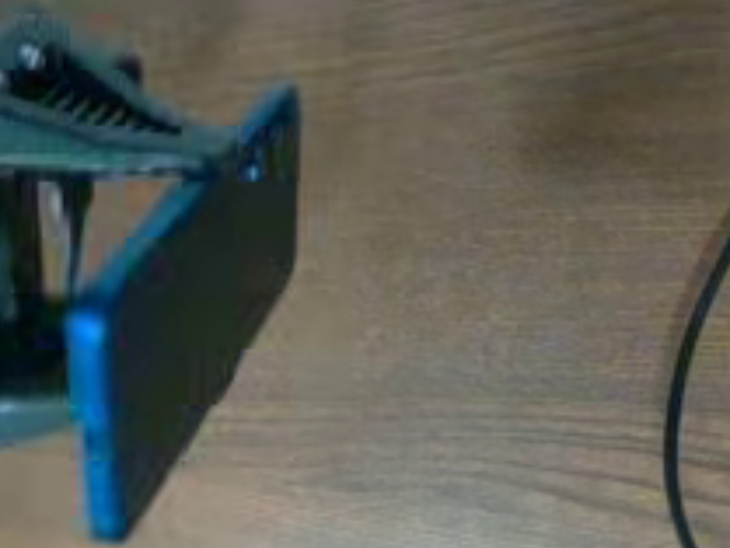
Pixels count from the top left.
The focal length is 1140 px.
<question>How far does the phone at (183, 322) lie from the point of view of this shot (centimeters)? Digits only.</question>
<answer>31.0</answer>
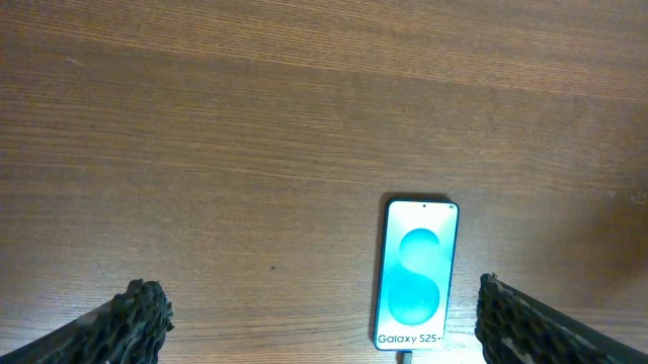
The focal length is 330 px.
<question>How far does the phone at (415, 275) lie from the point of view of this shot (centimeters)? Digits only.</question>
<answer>33.0</answer>
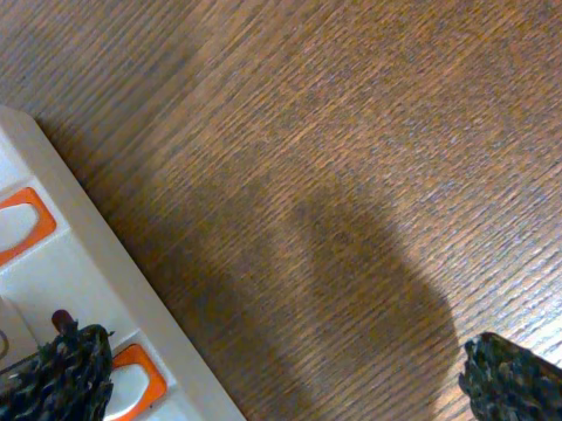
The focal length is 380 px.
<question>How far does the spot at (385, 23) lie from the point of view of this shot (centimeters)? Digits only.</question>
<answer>11.2</answer>
